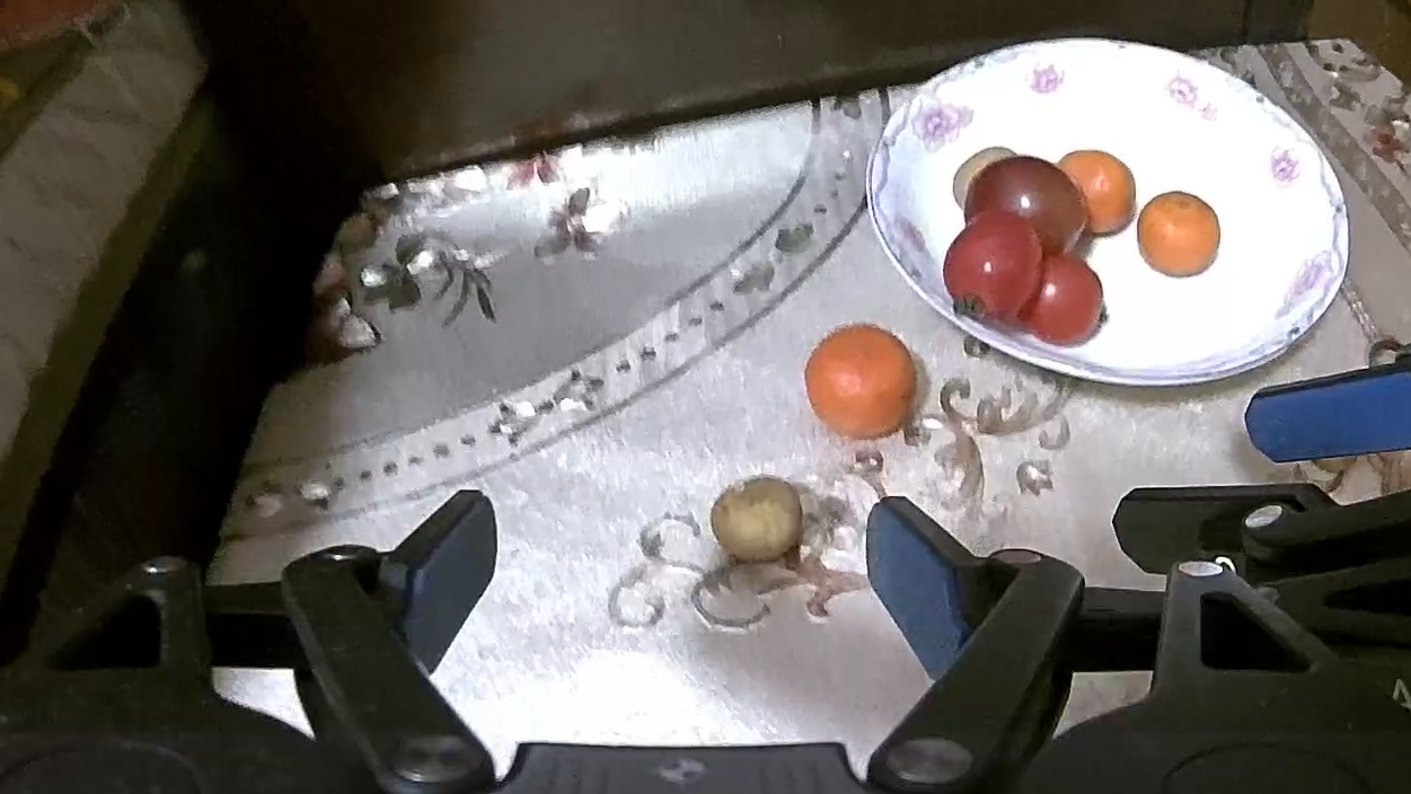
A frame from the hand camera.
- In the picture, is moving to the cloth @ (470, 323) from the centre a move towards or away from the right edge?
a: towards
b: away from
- b
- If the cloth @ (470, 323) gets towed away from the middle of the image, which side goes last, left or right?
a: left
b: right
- b
